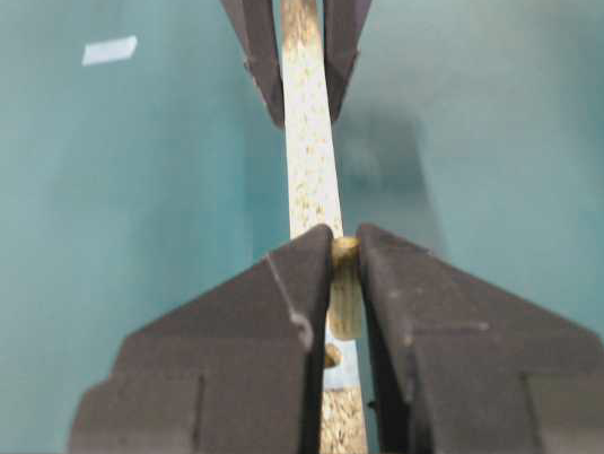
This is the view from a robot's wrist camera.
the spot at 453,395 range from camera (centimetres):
8.3
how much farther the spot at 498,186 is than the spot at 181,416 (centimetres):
22.4
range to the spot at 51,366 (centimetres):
25.1
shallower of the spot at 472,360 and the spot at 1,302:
spot at 472,360
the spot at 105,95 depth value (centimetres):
36.7
